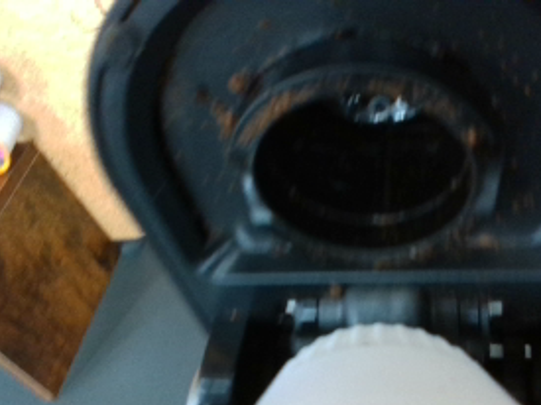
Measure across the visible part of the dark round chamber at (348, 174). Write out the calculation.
True size ≈ 4.8 cm
Edge pixels: (254, 161), (468, 191)
Apparent size = sqrt((468 - 254)^2 + (191 - 161)^2) = 216 px
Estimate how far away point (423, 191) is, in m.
0.150
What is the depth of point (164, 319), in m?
0.560
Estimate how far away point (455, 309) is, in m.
0.158
